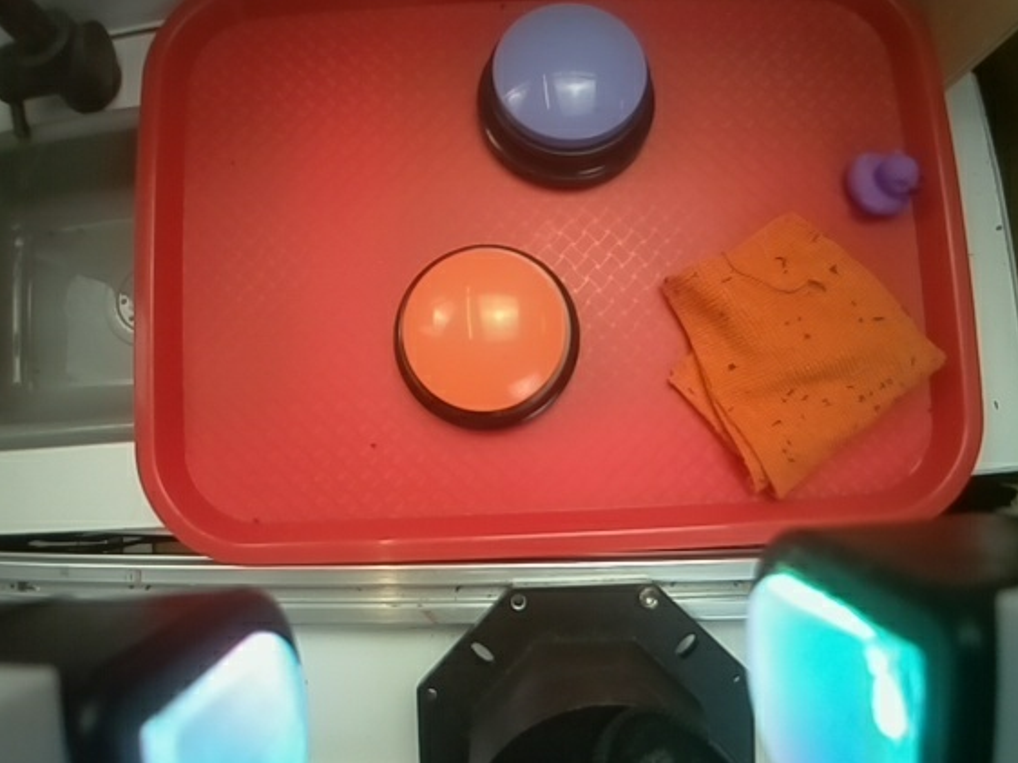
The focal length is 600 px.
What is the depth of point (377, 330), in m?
0.315
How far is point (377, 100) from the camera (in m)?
0.325
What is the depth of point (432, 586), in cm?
30.6
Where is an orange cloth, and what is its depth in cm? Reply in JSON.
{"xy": [817, 348], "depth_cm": 30.0}
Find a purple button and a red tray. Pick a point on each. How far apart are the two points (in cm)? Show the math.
Purple button: at (571, 73), depth: about 29.3 cm
Red tray: at (317, 160), depth: about 32.2 cm
Offset in the image plane: about 14.1 cm
Depth offset = 32.2 - 29.3 = 2.9 cm
Total distance = sqrt(offset in the image plane^2 + depth offset^2) = sqrt(14.1^2 + 2.9^2) = 14.4 cm
